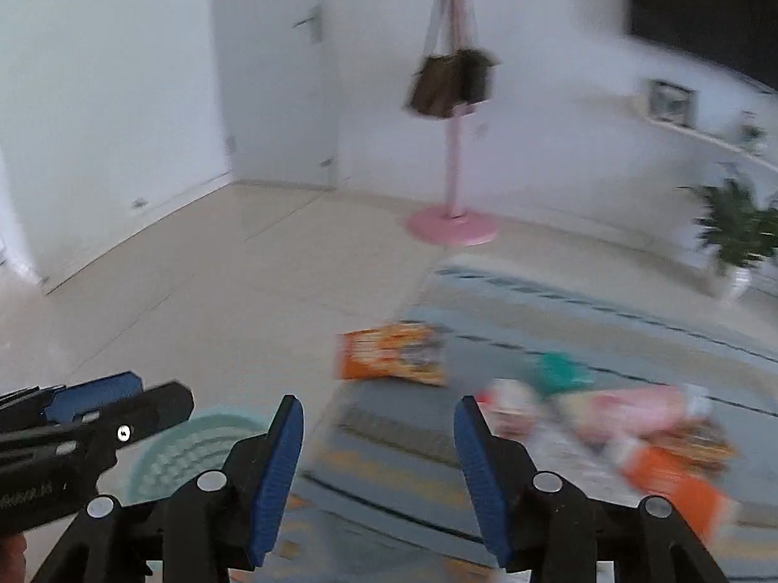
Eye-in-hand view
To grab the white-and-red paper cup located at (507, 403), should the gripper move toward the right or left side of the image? right
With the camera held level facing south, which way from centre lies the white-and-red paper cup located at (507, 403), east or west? west
